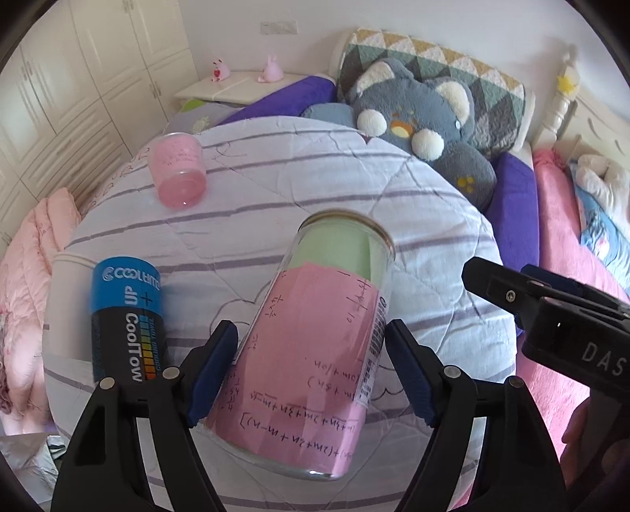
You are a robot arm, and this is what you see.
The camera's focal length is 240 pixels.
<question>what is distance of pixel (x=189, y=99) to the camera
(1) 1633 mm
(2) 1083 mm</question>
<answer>2</answer>
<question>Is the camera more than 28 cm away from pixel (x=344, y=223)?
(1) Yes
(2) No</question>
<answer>2</answer>
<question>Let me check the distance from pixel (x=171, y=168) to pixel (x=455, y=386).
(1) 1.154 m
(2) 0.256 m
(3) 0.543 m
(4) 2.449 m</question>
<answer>2</answer>
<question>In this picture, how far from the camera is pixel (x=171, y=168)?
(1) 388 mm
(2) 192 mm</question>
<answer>2</answer>
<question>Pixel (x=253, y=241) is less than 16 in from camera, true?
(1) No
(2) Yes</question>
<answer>2</answer>
